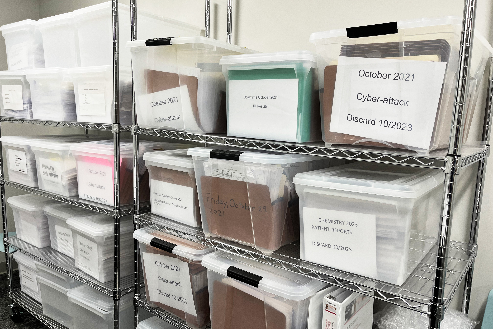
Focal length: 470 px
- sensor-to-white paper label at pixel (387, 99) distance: 1.27 m
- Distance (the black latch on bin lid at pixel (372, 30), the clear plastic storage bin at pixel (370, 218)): 0.51 m
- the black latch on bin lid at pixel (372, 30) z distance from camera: 1.26 m
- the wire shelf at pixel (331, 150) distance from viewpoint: 1.38 m
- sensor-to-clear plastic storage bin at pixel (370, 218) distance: 1.30 m
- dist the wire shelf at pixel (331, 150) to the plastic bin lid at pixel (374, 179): 0.16 m
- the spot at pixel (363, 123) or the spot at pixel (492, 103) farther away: the spot at pixel (492, 103)
